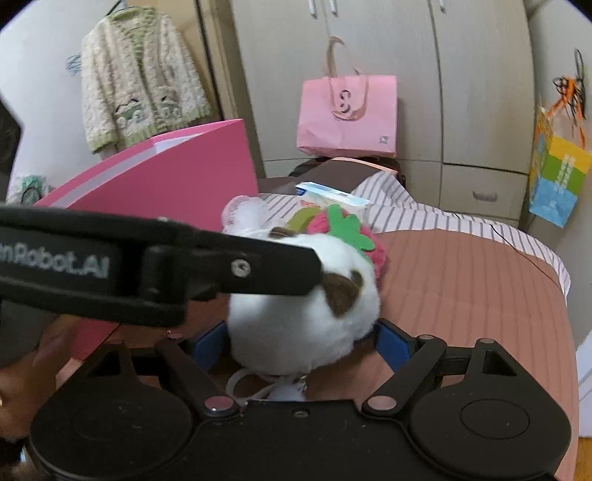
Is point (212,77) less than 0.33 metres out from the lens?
nope
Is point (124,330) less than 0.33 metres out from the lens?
yep
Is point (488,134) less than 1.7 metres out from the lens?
yep
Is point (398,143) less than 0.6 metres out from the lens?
nope
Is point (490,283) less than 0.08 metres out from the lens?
nope
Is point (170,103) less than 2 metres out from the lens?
yep
